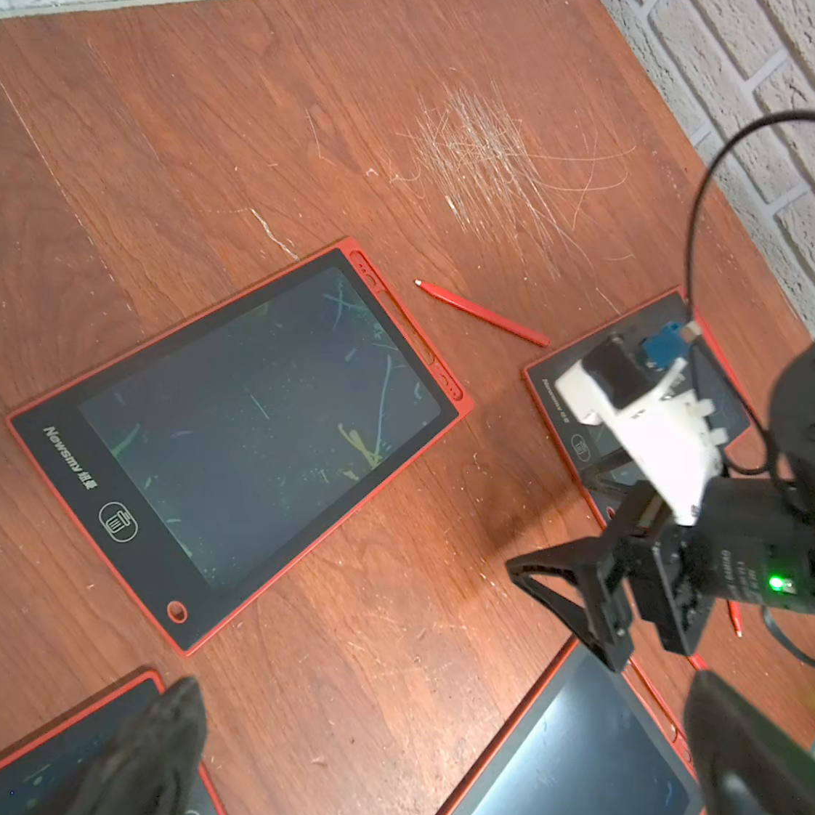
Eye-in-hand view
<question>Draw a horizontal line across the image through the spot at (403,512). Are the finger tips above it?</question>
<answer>nope</answer>
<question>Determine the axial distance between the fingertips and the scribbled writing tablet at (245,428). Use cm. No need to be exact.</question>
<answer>19 centimeters</answer>
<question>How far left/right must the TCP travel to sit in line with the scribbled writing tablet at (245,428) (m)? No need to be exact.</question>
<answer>0.12 meters to the left</answer>
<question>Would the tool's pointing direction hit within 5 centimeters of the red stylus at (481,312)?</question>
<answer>yep</answer>
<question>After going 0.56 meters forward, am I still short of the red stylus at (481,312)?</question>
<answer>nope</answer>
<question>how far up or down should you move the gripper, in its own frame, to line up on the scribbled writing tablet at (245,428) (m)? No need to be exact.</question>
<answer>0.05 meters down</answer>
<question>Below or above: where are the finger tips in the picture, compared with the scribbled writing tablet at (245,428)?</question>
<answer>below</answer>
